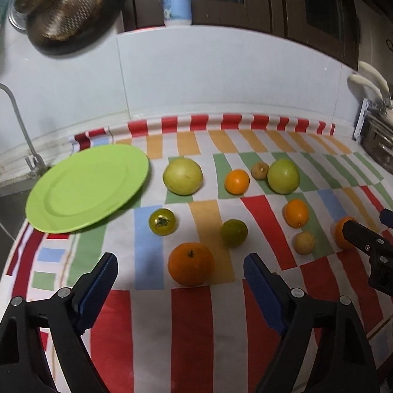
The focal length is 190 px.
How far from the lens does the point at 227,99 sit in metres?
0.38

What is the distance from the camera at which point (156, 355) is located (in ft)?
0.35

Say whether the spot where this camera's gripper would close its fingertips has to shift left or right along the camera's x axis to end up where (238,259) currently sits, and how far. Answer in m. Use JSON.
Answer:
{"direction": "right", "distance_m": 0.055}

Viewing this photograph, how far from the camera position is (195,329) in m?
0.13

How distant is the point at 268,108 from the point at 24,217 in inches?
23.37

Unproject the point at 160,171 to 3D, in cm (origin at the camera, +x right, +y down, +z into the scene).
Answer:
(-5.6, -4.0, 29.0)

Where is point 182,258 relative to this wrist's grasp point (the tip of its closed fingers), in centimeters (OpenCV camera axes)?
(0.1, 0.9, 1.7)

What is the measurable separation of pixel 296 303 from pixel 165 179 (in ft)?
0.65

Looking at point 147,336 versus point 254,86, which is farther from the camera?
point 254,86

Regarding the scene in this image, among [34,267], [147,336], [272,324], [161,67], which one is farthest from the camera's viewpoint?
[161,67]

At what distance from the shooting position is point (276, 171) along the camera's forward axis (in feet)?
0.76

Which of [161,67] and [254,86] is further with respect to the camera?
[254,86]

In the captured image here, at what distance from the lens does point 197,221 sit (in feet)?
0.71

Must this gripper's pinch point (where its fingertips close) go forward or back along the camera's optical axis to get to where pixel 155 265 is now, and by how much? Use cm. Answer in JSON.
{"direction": "forward", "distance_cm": 4.4}

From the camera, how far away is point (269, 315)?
6.8 cm

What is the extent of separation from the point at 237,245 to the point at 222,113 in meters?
0.31

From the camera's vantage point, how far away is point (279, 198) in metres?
0.24

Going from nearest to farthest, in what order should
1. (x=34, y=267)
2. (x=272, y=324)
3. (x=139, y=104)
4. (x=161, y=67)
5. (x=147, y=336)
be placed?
(x=272, y=324) < (x=147, y=336) < (x=34, y=267) < (x=161, y=67) < (x=139, y=104)

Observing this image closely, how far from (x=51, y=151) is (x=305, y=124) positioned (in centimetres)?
67.7

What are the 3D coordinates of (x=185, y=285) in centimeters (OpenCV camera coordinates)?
(-0.8, 7.7, 14.7)

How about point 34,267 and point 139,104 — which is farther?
point 139,104

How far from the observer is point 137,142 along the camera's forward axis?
1.215 feet

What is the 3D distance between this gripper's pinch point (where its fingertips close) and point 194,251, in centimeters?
2.2

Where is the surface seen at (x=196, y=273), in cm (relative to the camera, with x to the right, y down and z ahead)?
(0.1, 6.2, 14.2)

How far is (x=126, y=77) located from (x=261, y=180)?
0.33 m

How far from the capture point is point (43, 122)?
320 millimetres

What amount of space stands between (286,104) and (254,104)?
0.313 feet
